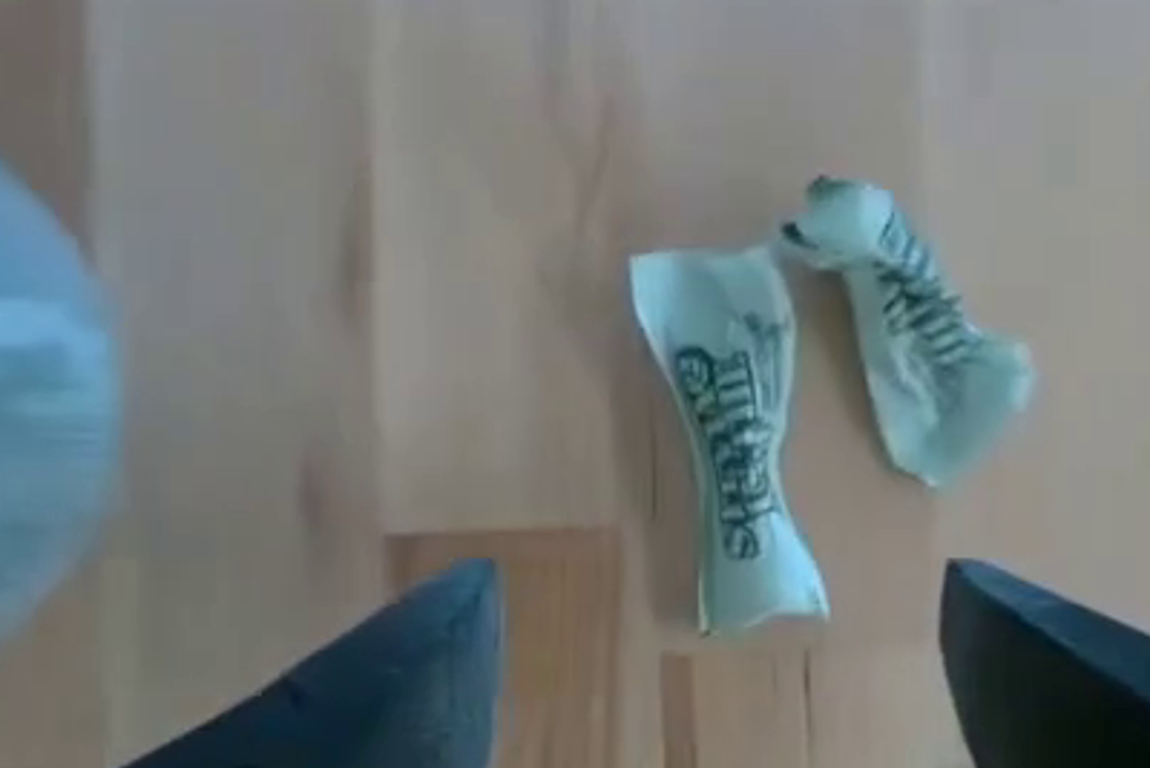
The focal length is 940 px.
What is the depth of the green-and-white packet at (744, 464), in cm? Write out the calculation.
Actual size ≈ 5.8 cm
Edges: (703, 255), (775, 616)
Size in pixels = √((775 - 703)² + (616 - 255)²) = 368 px
Distance = focal length · actual size / size in pixels = 940 · 5.8 / 368 = 14.8 cm
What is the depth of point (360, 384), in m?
0.150
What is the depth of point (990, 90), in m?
0.158
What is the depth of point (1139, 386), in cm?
16.0
